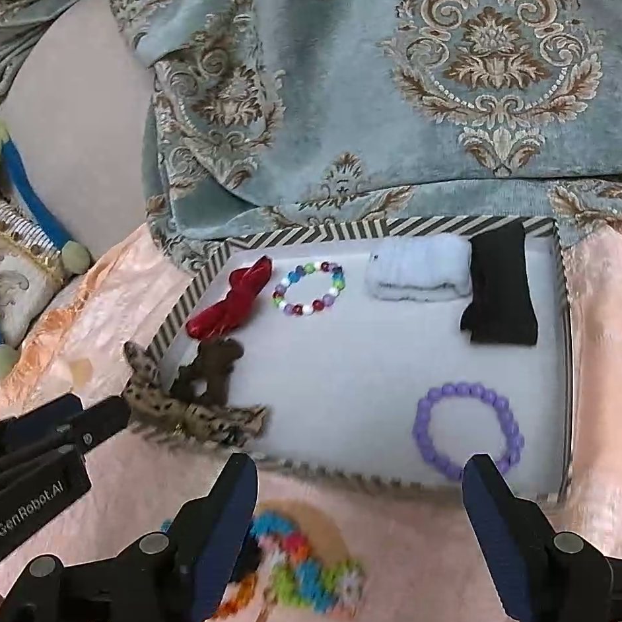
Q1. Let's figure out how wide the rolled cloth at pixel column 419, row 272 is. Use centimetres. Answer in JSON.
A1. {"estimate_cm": 5.1}

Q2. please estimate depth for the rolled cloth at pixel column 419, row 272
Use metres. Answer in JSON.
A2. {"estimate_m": 0.296}

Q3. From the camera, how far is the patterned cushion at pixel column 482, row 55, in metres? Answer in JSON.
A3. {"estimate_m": 0.293}

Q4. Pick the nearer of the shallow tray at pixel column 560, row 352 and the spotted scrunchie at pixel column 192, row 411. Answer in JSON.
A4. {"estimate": "shallow tray"}

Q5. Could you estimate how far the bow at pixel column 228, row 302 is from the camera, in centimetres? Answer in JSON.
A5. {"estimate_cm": 35.5}

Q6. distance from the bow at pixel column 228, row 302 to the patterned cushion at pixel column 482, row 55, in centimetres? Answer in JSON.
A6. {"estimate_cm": 34.0}

